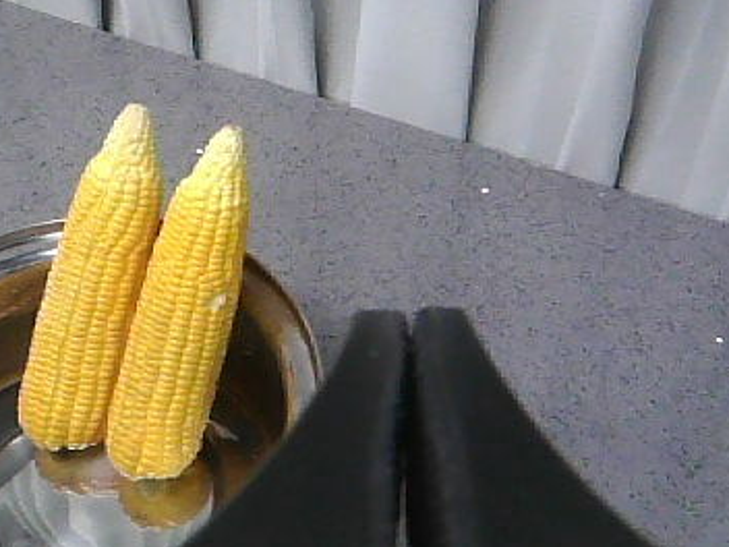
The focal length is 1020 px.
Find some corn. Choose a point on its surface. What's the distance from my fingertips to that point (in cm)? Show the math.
Where the fingertips would meet: at (414, 384), depth ~ 12.0 cm
Corn: at (96, 274), depth ~ 49.6 cm
Ahead = object depth - fingertip depth = 49.6 - 12.0 = 37.6 cm
Right of the fingertips ~ -15.3 cm
Down from the fingertips ~ 4.0 cm
Total distance = sqrt(ahead**2 + right**2 + down**2) = sqrt(37.6**2 + (-15.3)**2 + 4.0**2) = 40.8 cm
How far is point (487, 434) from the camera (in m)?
0.087
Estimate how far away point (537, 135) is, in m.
0.805
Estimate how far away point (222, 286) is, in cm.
49.2
